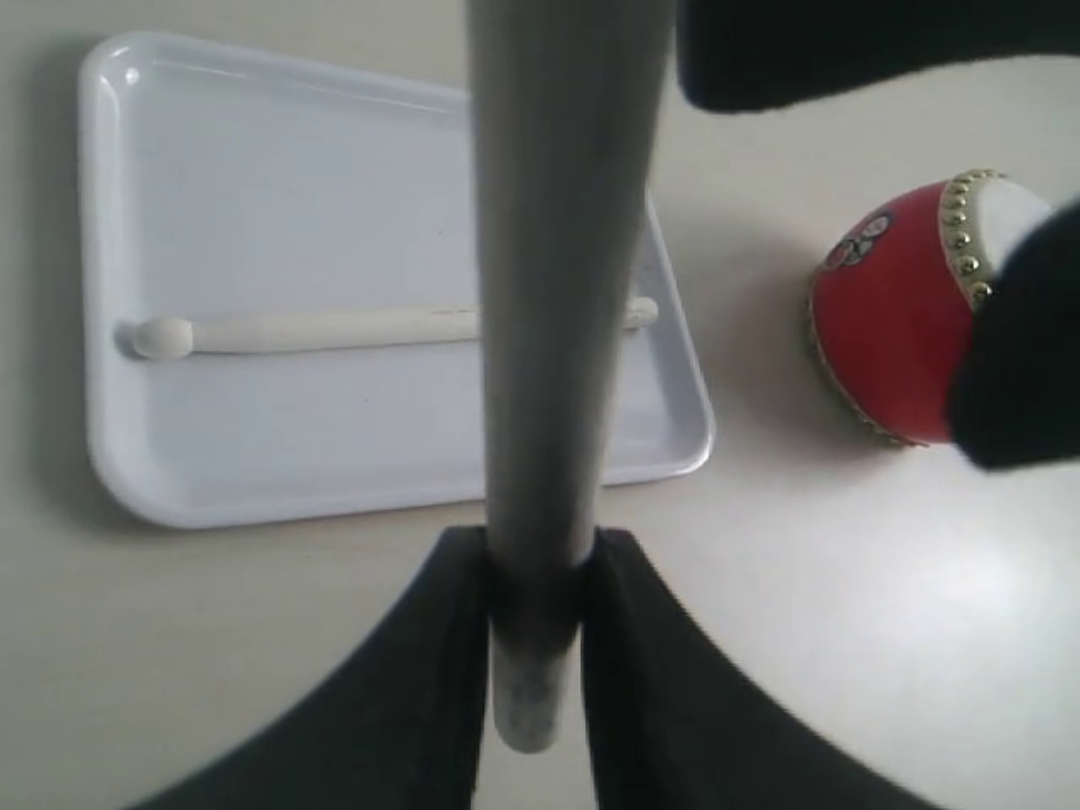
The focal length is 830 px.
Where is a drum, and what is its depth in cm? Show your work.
Pixel: (898, 291)
Edge pixels: (856, 414), (963, 173)
Apparent size = sqrt((963 - 856)^2 + (414 - 173)^2) = 264 px
Real size ≈ 13.0 cm
Distance from the camera = focal length * real size / apparent size = 830 * 13.0 / 264 = 40.9 cm
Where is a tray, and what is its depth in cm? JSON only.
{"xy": [257, 181], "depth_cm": 33.2}
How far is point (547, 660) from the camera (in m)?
0.116
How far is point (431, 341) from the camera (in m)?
0.343
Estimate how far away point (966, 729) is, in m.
0.404
